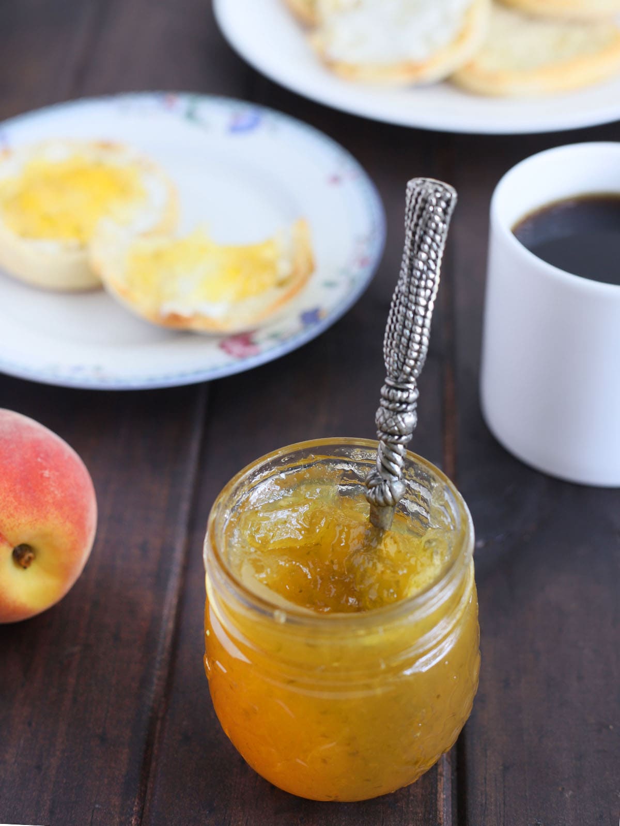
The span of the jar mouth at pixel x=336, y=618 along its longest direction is 6.9 cm.
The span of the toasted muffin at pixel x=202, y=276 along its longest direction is 8.5 cm.
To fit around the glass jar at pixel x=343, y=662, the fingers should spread 7.2 cm.
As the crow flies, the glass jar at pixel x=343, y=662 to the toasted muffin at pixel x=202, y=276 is 24.6 cm.
